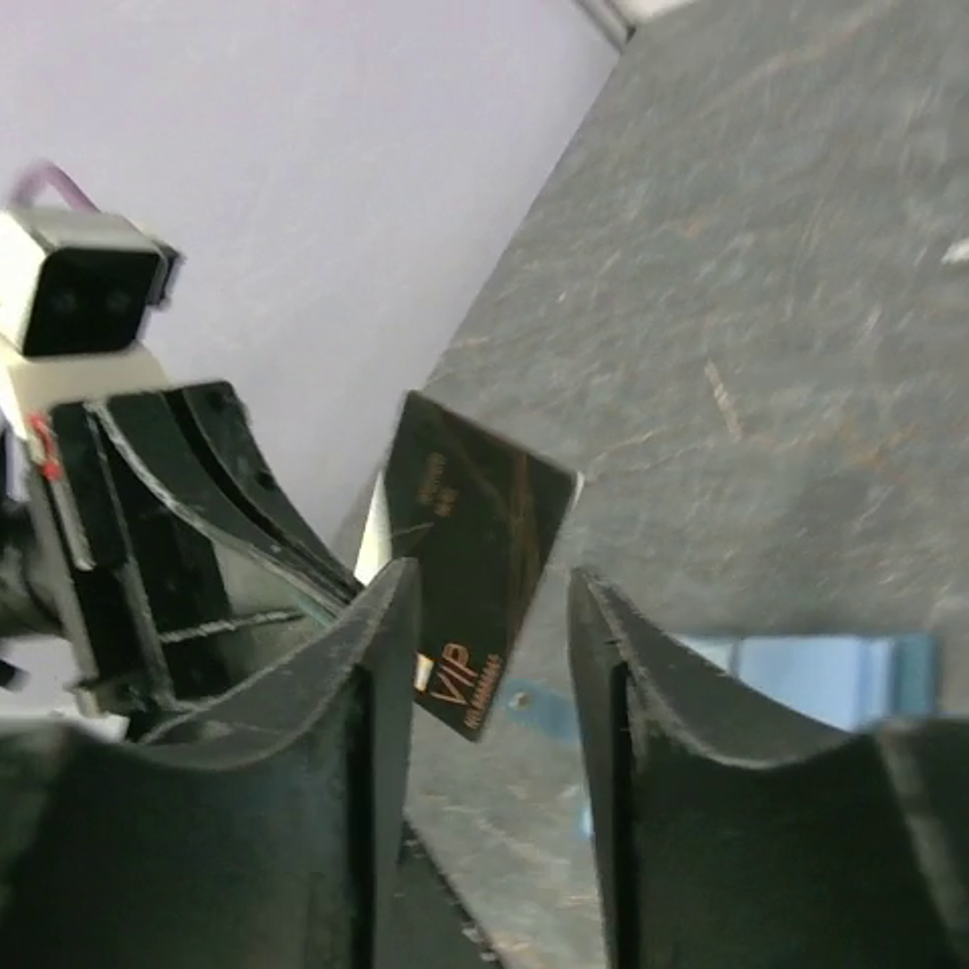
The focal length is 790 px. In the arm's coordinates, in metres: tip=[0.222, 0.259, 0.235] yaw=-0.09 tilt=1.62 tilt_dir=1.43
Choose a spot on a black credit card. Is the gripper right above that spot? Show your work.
Black credit card: at (469, 503)
Going straight down, the gripper lands at: (964, 857)
Offset right in the image ≈ -0.024 m
Offset up in the image ≈ 0.046 m
Image right, in the arm's axes = (cos(yaw), sin(yaw)) = (cos(-0.09), sin(-0.09)) = (0.996, -0.090)
Image up, in the arm's axes = (-sin(yaw), cos(yaw)) = (0.090, 0.996)
Move = offset right × image right + offset up × image up = -0.024 × (0.996, -0.090) + 0.046 × (0.090, 0.996) = (-0.020, 0.048) m
New position = tip + move = (0.222, 0.259) + (-0.020, 0.048) = (0.202, 0.307) m
Distance to move = √((-0.020)² + 0.048²) = 0.052 m
Lined up (within 0.02 m)? 0.052 ≥ 0.02, so no
